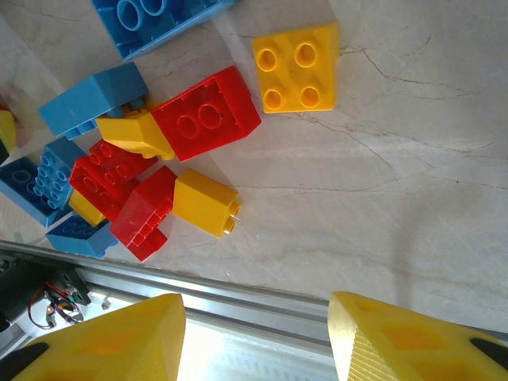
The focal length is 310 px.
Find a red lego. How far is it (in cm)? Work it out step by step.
Location: (212, 115)
Endpoints: (168, 141), (249, 94)
Size in pixels = sqrt((249 - 168)^2 + (141 - 94)^2) = 94 px
Actual size ≈ 5.1 cm
Distance from the camera = focal length * actual size / size in pixels = 310 * 5.1 / 94 = 16.8 cm
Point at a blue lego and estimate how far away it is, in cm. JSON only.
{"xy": [69, 115], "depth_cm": 18.1}
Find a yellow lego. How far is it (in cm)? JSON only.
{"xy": [205, 202], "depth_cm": 19.6}
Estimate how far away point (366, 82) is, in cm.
13.5
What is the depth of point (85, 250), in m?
0.270
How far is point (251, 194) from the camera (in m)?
0.197
